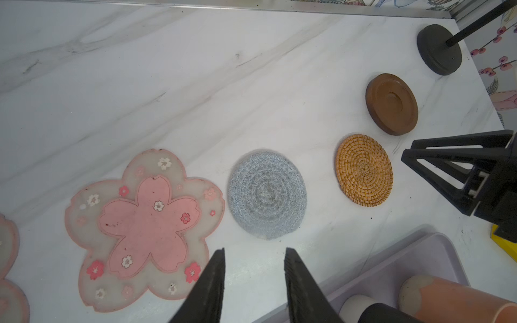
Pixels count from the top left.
How wide does the hand have to open to take the grey ringed disc at (266, 196) in metres? No need to be exact.
0.11 m
Along the viewing direction, how far away is the pink flower coaster at (145, 227) in metres? No need to be exact.
0.20 m
Need depth of the grey ringed disc at (266, 196) from the camera. Answer in metres. No need to be exact.
0.23 m
